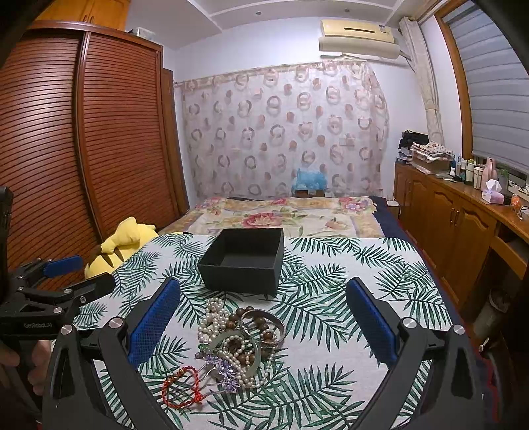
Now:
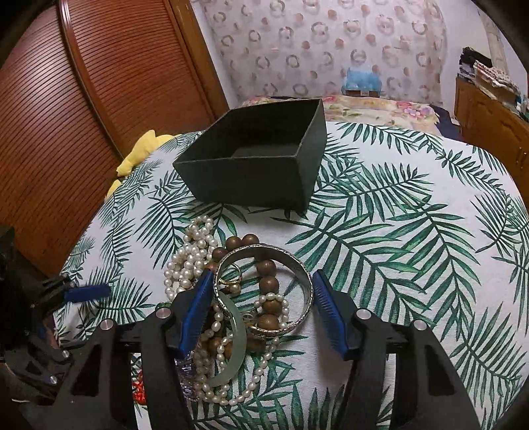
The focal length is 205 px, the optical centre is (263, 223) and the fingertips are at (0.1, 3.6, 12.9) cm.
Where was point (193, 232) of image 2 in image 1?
[211, 306]
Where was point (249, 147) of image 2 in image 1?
[234, 254]
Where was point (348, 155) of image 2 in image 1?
[297, 262]
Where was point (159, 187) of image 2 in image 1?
[167, 275]
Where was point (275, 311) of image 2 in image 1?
[271, 337]
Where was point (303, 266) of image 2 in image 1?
[279, 319]
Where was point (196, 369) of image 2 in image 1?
[236, 369]
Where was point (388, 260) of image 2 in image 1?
[321, 312]
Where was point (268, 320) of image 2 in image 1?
[268, 341]
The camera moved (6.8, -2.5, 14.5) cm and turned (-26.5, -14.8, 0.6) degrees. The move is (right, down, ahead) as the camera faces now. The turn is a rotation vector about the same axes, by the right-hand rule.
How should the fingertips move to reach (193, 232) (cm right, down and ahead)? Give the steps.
In image 1: (211, 306)
Lens distortion: small
With the camera's turn undone = (211, 306) rotated by (26.5, 14.8, -0.6) degrees = (268, 206)
Disparity in x = 268 − 193 = 75 px
Pixels from centre = 268 − 263 = 5 px
Depth = (focal length × move right − pixels from centre × move ahead) / disparity = (205 × 6.8 − 5 × 14.5) / 75 = (1394 − 72.5) / 75 = 1321.5 / 75 = 17.6 cm
Right of the camera ≈ -6.3 cm
Down from the camera ≈ 0.8 cm
Offset = (right, down, depth) − fingertips = (-6.3, 0.8, 17.6) − (0.1, 3.6, 12.9) = (-6.4, -2.8, 4.7) cm
Would closing now pinch that exact spot? no
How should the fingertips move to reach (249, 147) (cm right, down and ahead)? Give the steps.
In image 1: (234, 254)
Lens distortion: small
With the camera's turn undone = (234, 254) rotated by (26.5, 14.8, -0.6) degrees = (288, 156)
Disparity in x = 288 − 249 = 39 px
Pixels from centre = 288 − 263 = 25 px
Depth = (focal length × move right − pixels from centre × move ahead) / disparity = (205 × 6.8 − 25 × 14.5) / 39 = (1394 − 362.5) / 39 = 1031.5 / 39 = 26.4 cm
Right of the camera ≈ -1.9 cm
Down from the camera ≈ -10.3 cm
Offset = (right, down, depth) − fingertips = (-1.9, -10.3, 26.4) − (0.1, 3.6, 12.9) = (-2.0, -13.9, 13.5) cm
Would closing now pinch that exact spot? no
